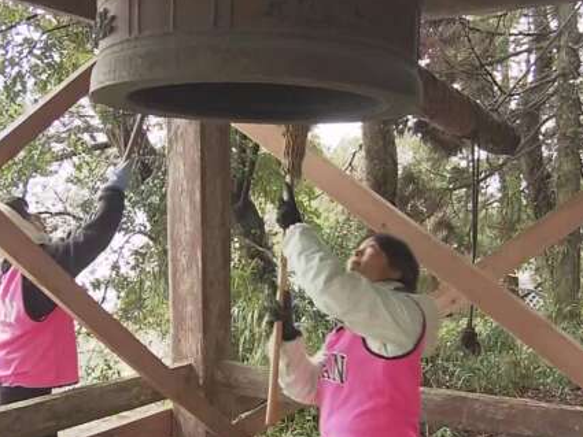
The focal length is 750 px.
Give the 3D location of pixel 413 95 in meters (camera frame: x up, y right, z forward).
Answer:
(0.24, 0.24, 1.48)

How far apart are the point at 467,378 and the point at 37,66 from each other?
361 cm

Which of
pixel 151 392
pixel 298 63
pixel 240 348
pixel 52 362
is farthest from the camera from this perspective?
pixel 240 348

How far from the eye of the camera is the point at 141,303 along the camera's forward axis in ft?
17.9

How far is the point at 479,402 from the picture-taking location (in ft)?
9.49

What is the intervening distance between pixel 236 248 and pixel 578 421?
2927mm

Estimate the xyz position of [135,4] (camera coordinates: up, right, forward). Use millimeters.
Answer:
(400, -292, 1396)

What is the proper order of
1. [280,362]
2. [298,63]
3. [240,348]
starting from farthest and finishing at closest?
[240,348] > [280,362] > [298,63]

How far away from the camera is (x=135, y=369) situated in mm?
2867

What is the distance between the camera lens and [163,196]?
516cm

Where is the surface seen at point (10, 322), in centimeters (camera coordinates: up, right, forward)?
(-38, -103, 275)

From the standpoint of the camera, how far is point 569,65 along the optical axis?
21.5ft

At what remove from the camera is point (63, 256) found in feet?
9.16

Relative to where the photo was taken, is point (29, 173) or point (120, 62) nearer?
point (120, 62)

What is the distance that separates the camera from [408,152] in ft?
25.3

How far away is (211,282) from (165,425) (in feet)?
2.20

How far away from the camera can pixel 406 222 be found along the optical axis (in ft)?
9.27

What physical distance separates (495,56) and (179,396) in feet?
16.1

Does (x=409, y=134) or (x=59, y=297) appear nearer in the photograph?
(x=59, y=297)

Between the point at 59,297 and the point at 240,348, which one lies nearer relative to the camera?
the point at 59,297

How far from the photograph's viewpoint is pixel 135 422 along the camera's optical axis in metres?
3.17

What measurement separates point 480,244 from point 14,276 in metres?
5.17

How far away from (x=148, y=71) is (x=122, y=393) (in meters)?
2.16
